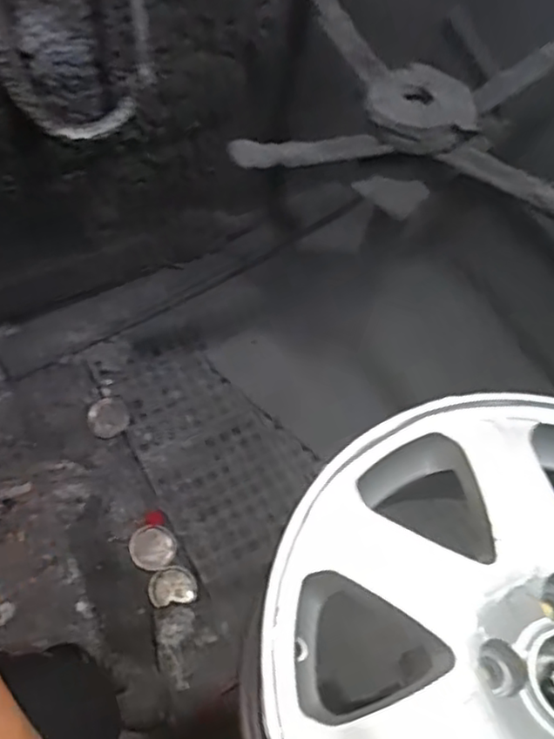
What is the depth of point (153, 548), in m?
1.430
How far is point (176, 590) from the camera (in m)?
1.397
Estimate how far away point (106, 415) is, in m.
1.535
